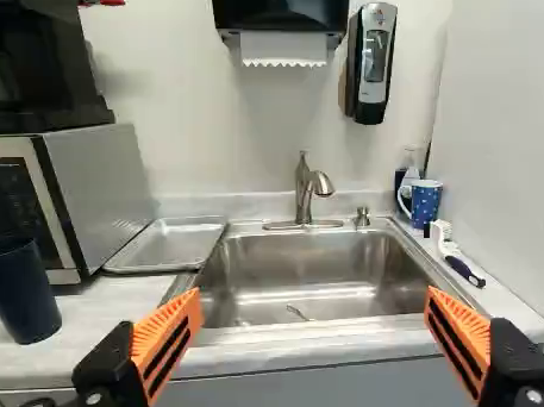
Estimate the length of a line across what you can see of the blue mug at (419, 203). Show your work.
True span: about 14.8 cm
Edges: (415, 228), (424, 180)
Span in the image = sqrt((424 - 415)^2 + (228 - 180)^2) = 49 px
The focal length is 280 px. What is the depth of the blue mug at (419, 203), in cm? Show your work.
Depth = focal length * true span / span in the image = 280 * 14.8 / 49 = 84.6 cm
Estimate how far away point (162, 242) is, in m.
0.807
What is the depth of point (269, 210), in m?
0.977
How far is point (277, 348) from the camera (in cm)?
46.5
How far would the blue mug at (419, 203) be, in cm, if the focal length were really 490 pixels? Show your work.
Depth = focal length * true span / span in the image = 490 * 14.8 / 49 = 148.0 cm
